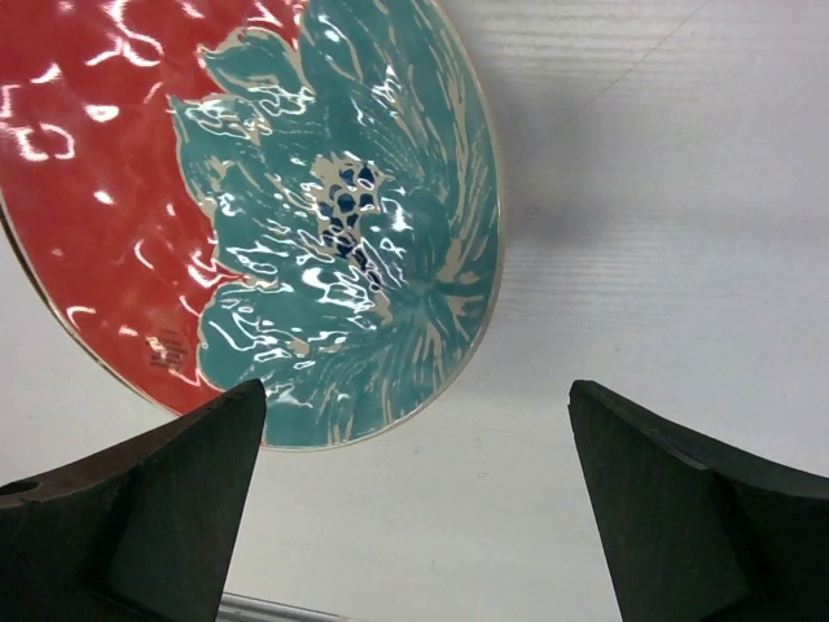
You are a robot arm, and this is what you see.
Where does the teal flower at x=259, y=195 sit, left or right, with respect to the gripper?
Left.
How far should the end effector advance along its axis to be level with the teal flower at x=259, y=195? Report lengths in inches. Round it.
About 3 inches.
